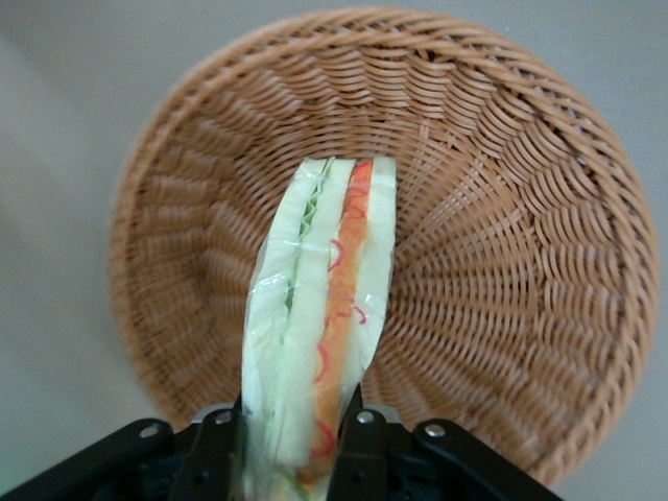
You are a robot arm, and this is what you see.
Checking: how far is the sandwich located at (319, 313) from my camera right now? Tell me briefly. From the viewpoint of this photo, the sandwich located at (319, 313) is 0.141 m away.
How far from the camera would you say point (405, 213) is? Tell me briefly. The distance between the lens and point (405, 213) is 0.245 m.
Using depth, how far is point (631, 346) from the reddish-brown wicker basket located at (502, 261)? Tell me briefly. distance from point (631, 346) to the reddish-brown wicker basket located at (502, 261) is roughly 0.074 m
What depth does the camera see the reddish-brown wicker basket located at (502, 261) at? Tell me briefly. From the lens, the reddish-brown wicker basket located at (502, 261) is about 0.237 m away.
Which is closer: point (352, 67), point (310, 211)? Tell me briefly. Comparing how far point (352, 67) and point (310, 211) are from the camera, the nearer is point (310, 211).
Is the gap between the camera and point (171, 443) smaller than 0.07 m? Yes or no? no
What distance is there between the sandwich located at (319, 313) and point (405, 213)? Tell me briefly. Straight-line distance, the sandwich located at (319, 313) to point (405, 213): 0.123 m.
